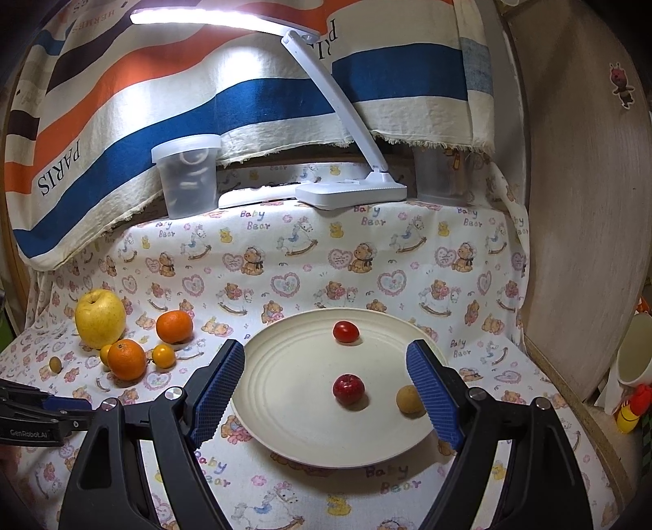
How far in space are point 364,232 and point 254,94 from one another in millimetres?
231

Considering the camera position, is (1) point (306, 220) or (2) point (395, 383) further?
(1) point (306, 220)

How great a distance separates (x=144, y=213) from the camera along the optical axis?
31.1cm

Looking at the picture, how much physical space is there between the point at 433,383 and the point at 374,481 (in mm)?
111

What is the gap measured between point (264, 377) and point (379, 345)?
4.94 inches

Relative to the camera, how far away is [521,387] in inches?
7.37

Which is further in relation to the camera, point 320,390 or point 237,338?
point 237,338

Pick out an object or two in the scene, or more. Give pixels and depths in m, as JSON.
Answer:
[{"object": "cherry tomato", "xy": [346, 332], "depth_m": 0.267}, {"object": "cream plate", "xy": [285, 391], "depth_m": 0.207}]

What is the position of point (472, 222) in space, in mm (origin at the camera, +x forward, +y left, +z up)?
(272, -185, 66)

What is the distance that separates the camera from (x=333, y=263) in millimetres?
299

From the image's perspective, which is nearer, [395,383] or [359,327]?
[395,383]

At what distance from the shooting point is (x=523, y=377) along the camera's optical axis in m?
0.199

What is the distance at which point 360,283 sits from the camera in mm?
306

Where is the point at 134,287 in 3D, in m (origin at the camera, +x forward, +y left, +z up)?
(0.314, 0.306, -0.019)

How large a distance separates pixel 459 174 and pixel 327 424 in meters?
0.307

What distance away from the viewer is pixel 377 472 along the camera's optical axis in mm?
133

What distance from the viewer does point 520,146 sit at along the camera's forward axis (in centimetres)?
23.8

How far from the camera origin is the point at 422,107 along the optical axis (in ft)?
0.651
